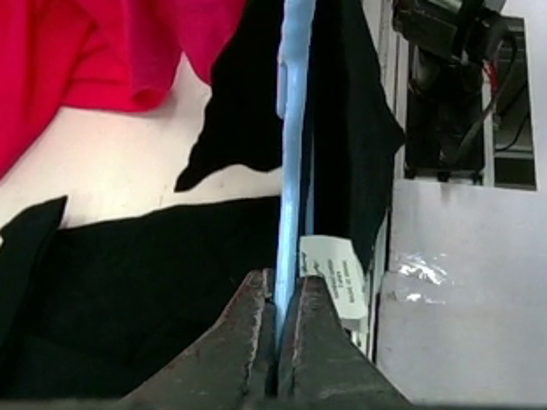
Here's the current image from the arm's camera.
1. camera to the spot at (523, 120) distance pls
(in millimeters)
approximately 629 mm
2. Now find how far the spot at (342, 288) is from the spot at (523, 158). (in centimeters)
approximately 45 cm
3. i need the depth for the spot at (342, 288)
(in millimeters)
approximately 213 mm
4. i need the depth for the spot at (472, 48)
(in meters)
approximately 0.54 m
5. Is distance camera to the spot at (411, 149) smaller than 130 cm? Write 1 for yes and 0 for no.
1
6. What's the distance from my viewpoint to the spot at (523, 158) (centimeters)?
approximately 61 cm
